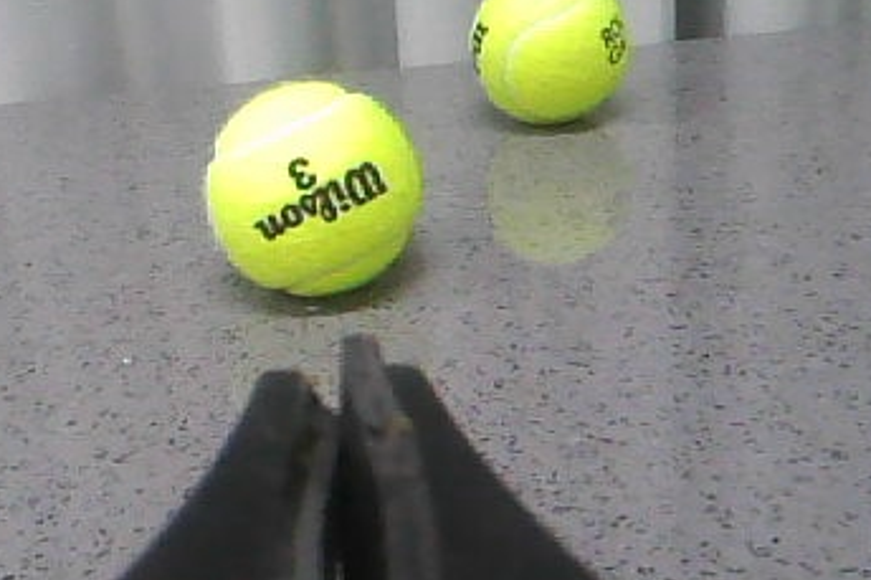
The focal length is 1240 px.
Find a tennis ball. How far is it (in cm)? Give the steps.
Position in the image: (312, 170)
Edges: (206, 188), (421, 188)
Apparent size = 421 - 206 = 215 px
Actual size ≈ 6.7 cm
Distance = focal length × actual size / apparent size = 1240 × 6.7 / 215 = 38.6 cm
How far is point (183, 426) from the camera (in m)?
0.330
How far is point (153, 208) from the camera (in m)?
0.496
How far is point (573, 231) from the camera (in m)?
0.430
